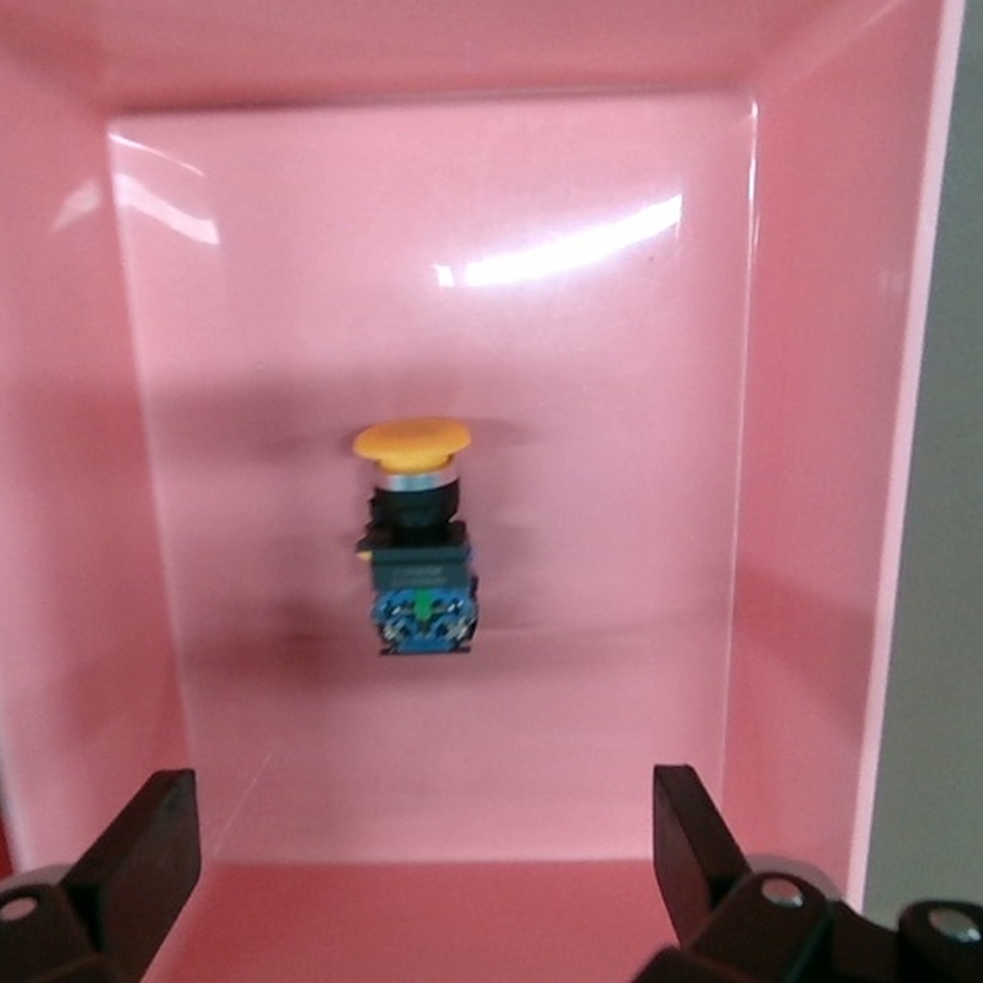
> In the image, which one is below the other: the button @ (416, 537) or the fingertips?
the fingertips
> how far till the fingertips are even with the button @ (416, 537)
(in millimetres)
110
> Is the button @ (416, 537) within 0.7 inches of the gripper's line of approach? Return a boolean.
false
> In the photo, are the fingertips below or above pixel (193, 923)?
above
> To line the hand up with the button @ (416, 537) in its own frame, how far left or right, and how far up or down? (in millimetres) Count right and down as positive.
[-9, -33]
